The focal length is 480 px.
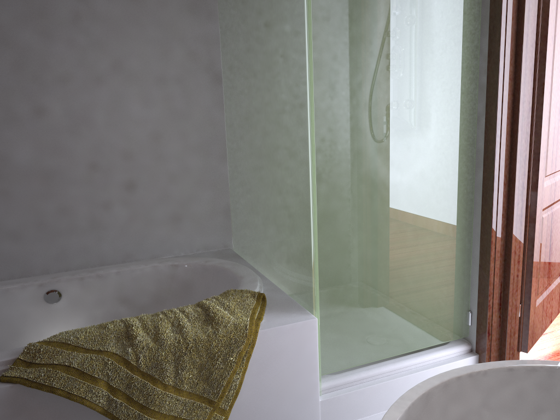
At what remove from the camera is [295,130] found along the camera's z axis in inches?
68.2

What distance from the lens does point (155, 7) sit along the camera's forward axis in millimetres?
2311

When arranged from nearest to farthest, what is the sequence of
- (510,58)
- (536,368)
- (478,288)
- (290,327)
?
(536,368) → (290,327) → (510,58) → (478,288)

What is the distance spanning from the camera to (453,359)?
2034mm

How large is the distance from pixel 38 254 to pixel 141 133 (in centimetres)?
75

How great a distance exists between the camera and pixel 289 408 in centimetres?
173

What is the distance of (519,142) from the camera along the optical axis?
6.07 ft

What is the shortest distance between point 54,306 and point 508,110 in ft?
6.80

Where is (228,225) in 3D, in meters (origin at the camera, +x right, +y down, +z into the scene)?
(-0.28, 0.08, 2.64)

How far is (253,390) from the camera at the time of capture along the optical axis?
166 cm

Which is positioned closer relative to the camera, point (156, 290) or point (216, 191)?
point (156, 290)

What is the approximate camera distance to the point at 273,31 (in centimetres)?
181

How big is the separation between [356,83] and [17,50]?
59.3 inches

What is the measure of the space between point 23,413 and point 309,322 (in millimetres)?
911

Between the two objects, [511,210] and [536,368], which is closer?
[536,368]

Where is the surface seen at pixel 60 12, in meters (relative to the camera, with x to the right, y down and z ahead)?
(-0.98, -0.88, 2.16)

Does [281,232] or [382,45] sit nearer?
[382,45]

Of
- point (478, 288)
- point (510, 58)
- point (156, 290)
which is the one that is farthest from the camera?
point (156, 290)

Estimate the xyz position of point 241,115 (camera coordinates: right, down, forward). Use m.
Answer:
(-0.18, -0.44, 2.27)

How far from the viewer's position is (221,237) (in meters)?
2.63

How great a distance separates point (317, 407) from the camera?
1.78m

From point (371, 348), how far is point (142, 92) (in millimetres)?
1577

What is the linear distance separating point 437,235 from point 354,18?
89cm
